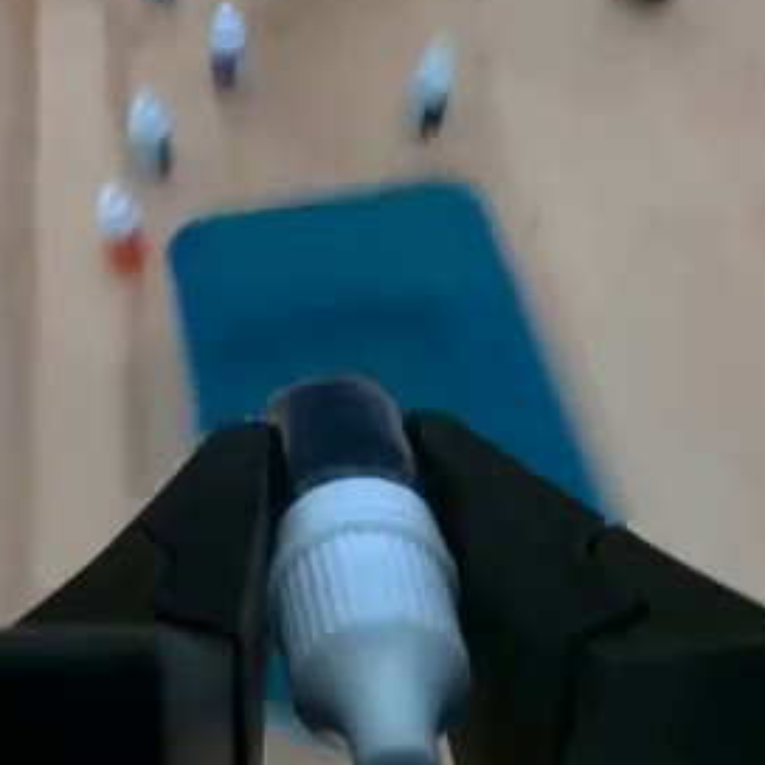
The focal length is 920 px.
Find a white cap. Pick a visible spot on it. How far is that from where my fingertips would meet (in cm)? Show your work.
Where the fingertips would meet: pixel (344, 443), depth ≈ 10.9 cm
White cap: pixel (361, 566), depth ≈ 7.7 cm
Ahead = object depth − fingertip depth = 7.7 − 10.9 = -3.2 cm
Right of the fingertips ≈ -0.2 cm
Down from the fingertips ≈ 0.5 cm
Straight-line distance = √(ahead² + right² + down²) = √((-3.2)² + (-0.2)² + 0.5²) = 3.2 cm
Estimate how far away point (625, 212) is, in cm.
45.3
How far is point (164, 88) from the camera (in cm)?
50.8
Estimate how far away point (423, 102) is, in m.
0.461
